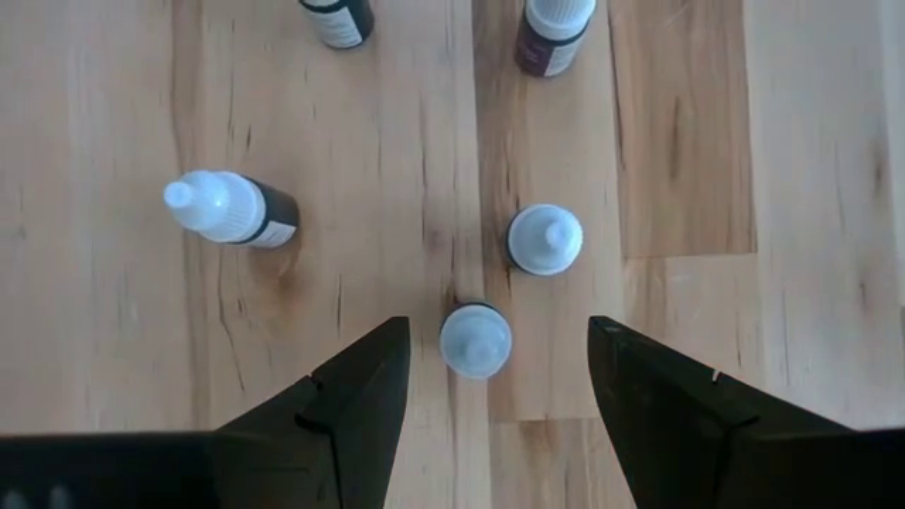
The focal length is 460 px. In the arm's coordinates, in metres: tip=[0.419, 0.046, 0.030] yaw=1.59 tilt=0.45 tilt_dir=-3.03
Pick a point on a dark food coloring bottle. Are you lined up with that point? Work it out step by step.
Dark food coloring bottle: at (557, 40)
Spot straight below the gripper: (499, 332)
Gap right in the picture ~ 0.016 m
Gap up in the picture ~ 0.077 m
Picture right, in the arm's axes = (cos(yaw), sin(yaw)) = (cos(1.59), sin(1.59)) = (-0.019, 1.000)
Picture up, in the arm's axes = (-sin(yaw), cos(yaw)) = (-1.000, -0.019)
Move = gap right * picture right + gap up * picture up = 0.016 * (-0.019, 1.000) + 0.077 * (-1.000, -0.019) = (-0.077, 0.015) m
Goal = tip + move = (0.419, 0.046) + (-0.077, 0.015) = (0.342, 0.061) m
Length of the move = sqrt((-0.077)**2 + 0.015**2) = 0.078 m
Lined up (within 0.02 m)? 0.078 >= 0.02, so no
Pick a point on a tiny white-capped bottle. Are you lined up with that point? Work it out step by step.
Tiny white-capped bottle: at (224, 205)
Spot straight below the gripper: (499, 332)
Gap right in the picture ~ -0.063 m
Gap up in the picture ~ 0.029 m
Picture right, in the arm's axes = (cos(yaw), sin(yaw)) = (cos(1.59), sin(1.59)) = (-0.019, 1.000)
Picture up, in the arm's axes = (-sin(yaw), cos(yaw)) = (-1.000, -0.019)
Move = gap right * picture right + gap up * picture up = -0.063 * (-0.019, 1.000) + 0.029 * (-1.000, -0.019) = (-0.028, -0.064) m
Goal = tip + move = (0.419, 0.046) + (-0.028, -0.064) = (0.391, -0.018) m
Length of the move = sqrt((-0.028)**2 + (-0.064)**2) = 0.070 m
Lined up (within 0.02 m)? 0.070 >= 0.02, so no
